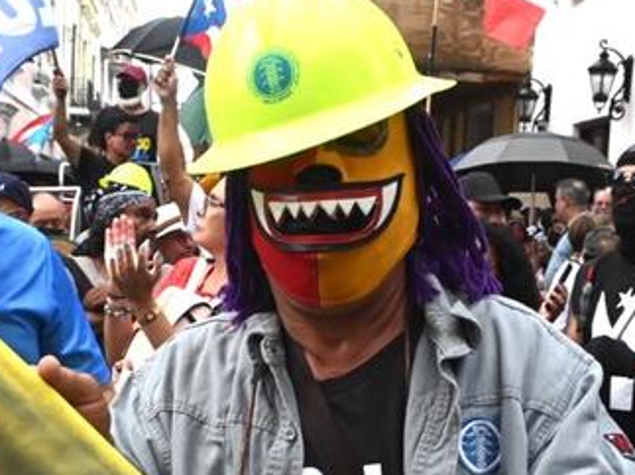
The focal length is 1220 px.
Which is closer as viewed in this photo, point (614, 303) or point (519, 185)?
point (614, 303)

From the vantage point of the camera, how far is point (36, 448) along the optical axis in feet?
4.81

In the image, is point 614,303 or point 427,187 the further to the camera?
point 614,303

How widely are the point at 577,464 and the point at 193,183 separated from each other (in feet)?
15.1

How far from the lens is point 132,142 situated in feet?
28.3

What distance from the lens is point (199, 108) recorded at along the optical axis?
7454 millimetres

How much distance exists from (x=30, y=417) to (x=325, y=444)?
50 cm

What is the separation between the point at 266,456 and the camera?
1.78 m

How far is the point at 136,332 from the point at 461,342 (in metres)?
2.50

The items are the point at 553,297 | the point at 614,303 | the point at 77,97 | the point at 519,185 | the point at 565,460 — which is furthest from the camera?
the point at 77,97

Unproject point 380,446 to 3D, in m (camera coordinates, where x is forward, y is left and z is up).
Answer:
(1.79, -0.09, -0.31)

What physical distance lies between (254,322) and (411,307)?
0.80 feet

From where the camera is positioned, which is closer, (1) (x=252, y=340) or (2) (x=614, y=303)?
(1) (x=252, y=340)

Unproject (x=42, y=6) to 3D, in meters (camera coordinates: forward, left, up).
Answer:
(9.50, 2.11, 1.76)

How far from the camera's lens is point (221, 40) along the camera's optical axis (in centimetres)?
188

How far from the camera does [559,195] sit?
33.5 feet

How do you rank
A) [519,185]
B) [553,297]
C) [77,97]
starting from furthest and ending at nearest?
1. [77,97]
2. [519,185]
3. [553,297]

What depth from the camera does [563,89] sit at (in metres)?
17.9

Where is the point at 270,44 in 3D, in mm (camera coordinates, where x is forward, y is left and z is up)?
(1750, 67, 271)

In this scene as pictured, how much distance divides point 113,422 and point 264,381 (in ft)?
0.87

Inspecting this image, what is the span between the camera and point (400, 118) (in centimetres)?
186

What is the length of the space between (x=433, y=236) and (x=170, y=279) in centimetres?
269

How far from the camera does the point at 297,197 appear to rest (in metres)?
1.75
